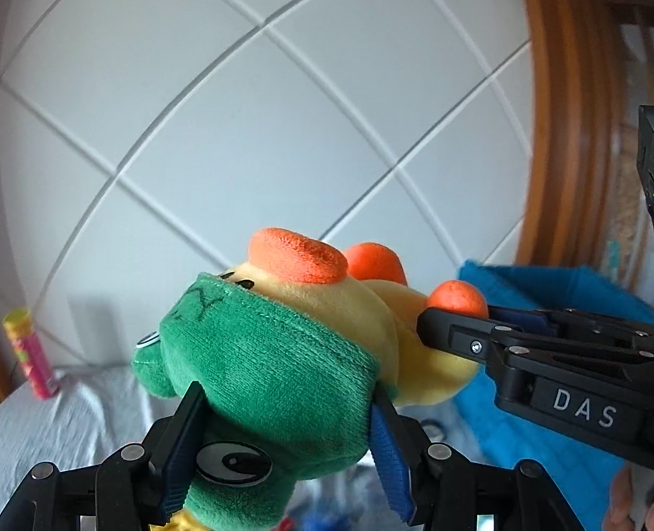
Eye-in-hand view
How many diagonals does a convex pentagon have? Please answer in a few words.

Five diagonals

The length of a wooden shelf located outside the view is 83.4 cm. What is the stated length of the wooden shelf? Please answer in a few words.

83.4 cm

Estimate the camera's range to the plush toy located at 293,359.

100mm

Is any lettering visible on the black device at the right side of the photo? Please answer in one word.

Yes

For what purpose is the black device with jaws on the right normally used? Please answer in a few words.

Gripping and holding objects

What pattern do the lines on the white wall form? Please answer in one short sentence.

The lines form a diagonal grid of diamond shapes.

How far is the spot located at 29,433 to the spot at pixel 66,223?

453mm

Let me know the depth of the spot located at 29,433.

379mm

